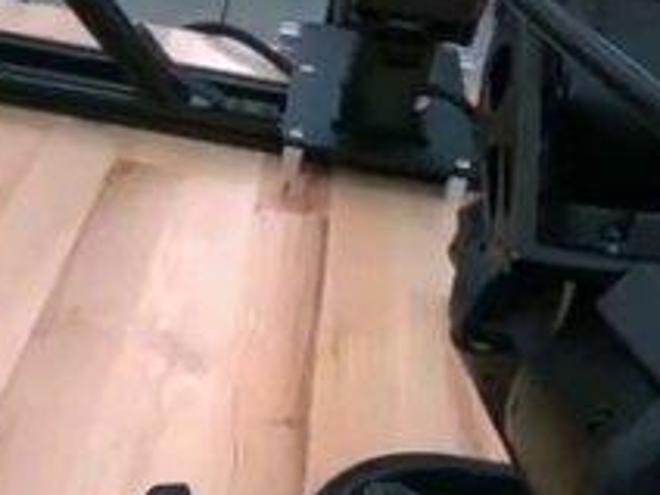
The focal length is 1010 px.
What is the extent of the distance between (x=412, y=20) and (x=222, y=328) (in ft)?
0.781

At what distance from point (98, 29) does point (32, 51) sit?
0.085 m

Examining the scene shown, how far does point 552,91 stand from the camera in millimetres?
238

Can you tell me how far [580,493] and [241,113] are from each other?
503 mm

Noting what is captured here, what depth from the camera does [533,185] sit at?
0.235 m

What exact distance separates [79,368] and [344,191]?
24.5cm

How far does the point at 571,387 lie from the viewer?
0.709 ft

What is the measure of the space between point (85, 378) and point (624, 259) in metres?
0.286

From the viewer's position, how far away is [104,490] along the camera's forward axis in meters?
0.397

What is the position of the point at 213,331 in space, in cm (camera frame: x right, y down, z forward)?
(-5.9, 4.2, 50.2)

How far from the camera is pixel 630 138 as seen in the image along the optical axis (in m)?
0.238

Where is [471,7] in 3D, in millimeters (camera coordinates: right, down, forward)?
(78, -136, 612)

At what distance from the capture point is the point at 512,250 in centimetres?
23.1

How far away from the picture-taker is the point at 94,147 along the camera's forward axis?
0.633 meters

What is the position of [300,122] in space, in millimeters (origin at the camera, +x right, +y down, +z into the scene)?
(-22, -79, 663)

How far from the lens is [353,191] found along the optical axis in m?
0.651

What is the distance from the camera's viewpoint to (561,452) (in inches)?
8.06

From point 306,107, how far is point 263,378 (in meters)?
0.253
